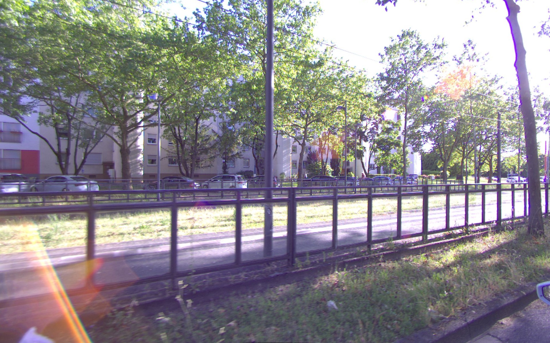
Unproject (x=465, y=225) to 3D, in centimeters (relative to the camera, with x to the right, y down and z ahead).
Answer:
(379, 101, 569)

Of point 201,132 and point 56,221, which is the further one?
point 201,132

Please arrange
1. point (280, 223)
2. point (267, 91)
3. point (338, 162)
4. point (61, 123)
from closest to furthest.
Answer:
point (267, 91), point (280, 223), point (61, 123), point (338, 162)

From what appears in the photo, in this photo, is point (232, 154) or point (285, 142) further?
point (285, 142)

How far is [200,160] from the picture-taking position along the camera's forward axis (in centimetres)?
3747

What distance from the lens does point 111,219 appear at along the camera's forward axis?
340 inches

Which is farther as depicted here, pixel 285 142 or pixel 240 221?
pixel 285 142

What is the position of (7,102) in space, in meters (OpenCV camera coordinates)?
(-17.93, -4.57, 18.74)

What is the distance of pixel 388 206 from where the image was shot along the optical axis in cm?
1235

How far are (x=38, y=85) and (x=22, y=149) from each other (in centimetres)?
1792

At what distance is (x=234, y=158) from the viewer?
4558cm

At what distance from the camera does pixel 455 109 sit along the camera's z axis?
29203mm

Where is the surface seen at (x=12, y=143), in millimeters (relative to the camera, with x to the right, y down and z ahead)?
(-28054, -3042, 29923)

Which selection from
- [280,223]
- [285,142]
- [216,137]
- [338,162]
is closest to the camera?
[280,223]

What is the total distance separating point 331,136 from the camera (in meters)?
52.0

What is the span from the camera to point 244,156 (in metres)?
47.0

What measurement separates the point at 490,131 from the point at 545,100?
290 inches

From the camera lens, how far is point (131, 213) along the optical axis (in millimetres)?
9971

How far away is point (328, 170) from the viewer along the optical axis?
51772mm

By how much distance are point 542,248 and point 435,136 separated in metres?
42.9

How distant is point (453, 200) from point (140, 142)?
32.2 meters

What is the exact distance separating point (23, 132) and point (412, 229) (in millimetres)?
39447

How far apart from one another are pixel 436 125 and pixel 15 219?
41.1 metres
